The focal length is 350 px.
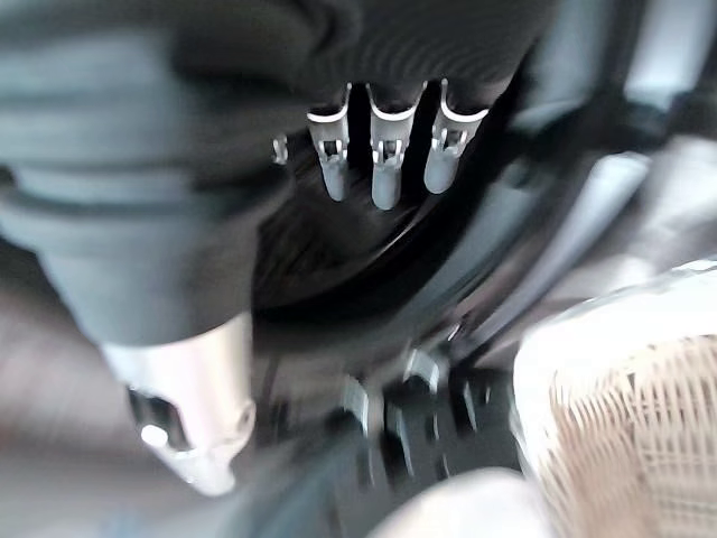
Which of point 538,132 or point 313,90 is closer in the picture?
point 313,90

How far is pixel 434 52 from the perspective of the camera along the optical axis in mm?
64

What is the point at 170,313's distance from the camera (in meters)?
0.07

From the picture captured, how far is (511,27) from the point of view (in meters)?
0.06

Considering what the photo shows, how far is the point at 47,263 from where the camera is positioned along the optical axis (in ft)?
0.21

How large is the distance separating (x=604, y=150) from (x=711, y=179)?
0.06 metres

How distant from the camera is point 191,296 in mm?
71

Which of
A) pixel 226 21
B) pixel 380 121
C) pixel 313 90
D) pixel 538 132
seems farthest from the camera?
pixel 538 132

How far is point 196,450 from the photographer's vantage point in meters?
0.10

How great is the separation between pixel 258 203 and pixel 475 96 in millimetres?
73

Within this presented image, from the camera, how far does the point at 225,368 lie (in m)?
0.09

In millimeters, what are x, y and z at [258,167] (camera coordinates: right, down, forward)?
(-15, -21, 63)

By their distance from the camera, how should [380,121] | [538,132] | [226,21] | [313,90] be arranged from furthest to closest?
1. [538,132]
2. [380,121]
3. [313,90]
4. [226,21]

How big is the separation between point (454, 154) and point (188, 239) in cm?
11.1

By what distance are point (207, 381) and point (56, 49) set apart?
0.07 meters

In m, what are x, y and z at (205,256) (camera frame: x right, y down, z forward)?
(-0.025, -0.006, 0.066)

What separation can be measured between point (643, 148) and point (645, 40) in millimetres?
48

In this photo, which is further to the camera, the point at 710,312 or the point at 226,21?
the point at 710,312

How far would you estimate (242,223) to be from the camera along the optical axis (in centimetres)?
6.5

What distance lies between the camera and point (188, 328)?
7.6 centimetres

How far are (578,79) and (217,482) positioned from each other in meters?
0.21

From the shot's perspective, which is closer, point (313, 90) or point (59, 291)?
point (313, 90)

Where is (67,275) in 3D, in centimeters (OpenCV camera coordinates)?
(-5.0, -0.2, 6.4)
